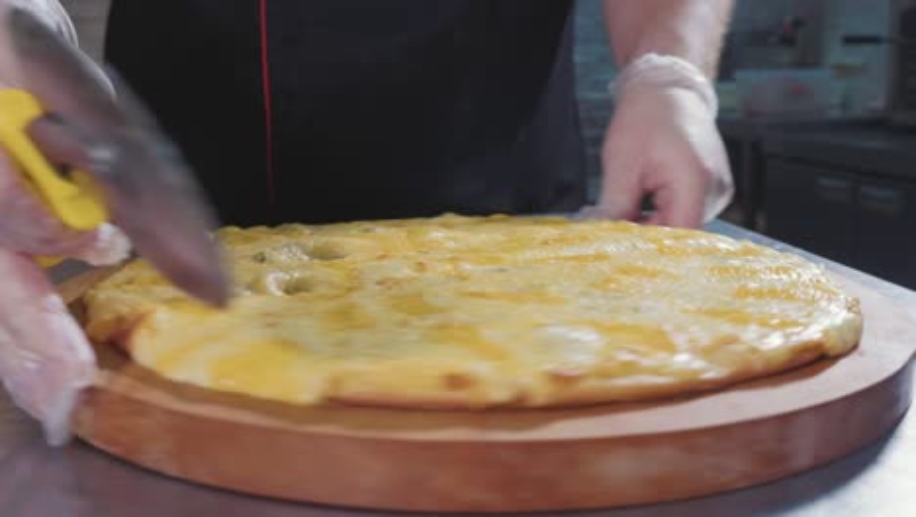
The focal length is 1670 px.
what length is the pizza
[A] 34.1 cm [B] 81.5 cm [C] 52.7 cm
A
How wide do my fingers need to spread to hold the white latex glove seen at (664,147)?
[A] 6.2 cm [B] 10.0 cm [C] 2.4 cm [D] 3.8 cm
B
Give me the depth of the pizza.
[A] 144.9 cm [B] 73.5 cm [C] 285.9 cm
B
From the camera, how far is the white latex glove seen at (664,147)?
[A] 158.0 cm [B] 98.9 cm
B
